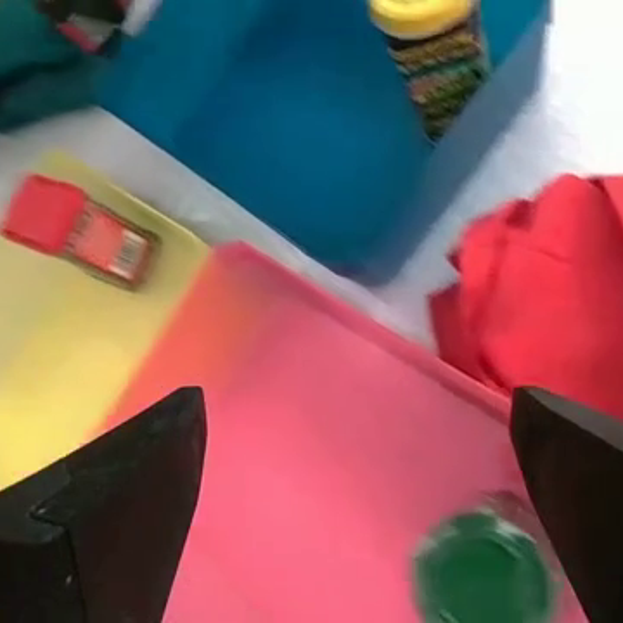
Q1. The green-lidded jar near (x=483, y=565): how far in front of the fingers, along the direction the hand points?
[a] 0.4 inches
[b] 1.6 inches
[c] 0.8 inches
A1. b

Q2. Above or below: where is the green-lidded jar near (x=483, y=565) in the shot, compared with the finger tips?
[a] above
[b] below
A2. b

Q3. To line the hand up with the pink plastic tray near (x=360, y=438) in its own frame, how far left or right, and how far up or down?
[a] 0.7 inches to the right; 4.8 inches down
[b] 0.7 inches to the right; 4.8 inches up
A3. a

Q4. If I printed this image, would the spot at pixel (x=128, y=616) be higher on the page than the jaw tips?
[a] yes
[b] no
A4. b

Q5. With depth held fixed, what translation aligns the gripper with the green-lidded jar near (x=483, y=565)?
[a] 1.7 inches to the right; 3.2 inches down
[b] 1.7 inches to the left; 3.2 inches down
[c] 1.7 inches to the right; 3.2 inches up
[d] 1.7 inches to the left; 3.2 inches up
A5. a

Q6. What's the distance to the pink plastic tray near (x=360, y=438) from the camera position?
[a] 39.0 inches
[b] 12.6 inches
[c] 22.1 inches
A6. b

